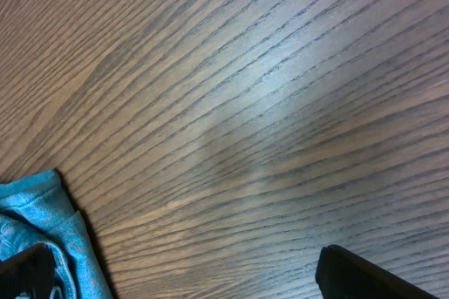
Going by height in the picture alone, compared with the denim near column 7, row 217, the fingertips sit lower.
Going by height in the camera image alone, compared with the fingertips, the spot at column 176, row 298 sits lower.
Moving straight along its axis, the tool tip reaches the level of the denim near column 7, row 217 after 12.8 cm.
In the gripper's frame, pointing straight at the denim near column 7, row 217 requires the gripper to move down.
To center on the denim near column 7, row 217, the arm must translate left.
